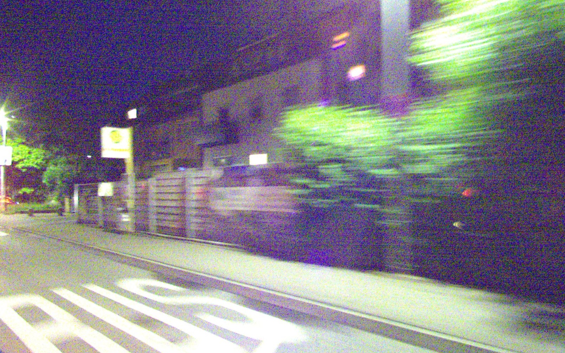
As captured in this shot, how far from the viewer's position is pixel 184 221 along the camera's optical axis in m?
10.4

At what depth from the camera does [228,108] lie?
72.8ft

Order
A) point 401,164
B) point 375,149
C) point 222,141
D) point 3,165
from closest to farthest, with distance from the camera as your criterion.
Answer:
point 401,164 → point 375,149 → point 222,141 → point 3,165

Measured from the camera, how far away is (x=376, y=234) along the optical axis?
6.03m

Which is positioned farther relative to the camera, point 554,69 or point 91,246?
point 91,246

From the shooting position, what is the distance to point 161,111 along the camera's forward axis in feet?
100

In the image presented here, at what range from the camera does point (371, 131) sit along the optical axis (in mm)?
6498

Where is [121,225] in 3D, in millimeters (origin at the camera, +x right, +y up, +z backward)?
(-5098, -1529, -11848)

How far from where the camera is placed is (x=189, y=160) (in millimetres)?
27539

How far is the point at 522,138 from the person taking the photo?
4394mm

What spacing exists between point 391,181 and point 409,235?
0.87 metres

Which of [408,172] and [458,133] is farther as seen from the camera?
[408,172]

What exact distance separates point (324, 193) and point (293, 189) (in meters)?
0.88

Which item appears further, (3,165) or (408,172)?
(3,165)

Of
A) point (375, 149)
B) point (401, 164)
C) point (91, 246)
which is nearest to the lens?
point (401, 164)

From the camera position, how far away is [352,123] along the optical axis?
6712 millimetres

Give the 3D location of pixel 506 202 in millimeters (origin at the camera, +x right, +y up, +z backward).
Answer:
(3017, -345, -4832)

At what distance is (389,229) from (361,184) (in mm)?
860

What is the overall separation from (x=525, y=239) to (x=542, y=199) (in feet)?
1.82

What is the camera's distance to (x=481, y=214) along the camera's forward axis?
4.96 metres

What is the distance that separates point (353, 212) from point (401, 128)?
1.63 m

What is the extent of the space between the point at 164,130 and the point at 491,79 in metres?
28.5

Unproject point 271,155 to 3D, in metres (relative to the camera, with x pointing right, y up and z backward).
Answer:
(-0.56, 1.05, -19.09)
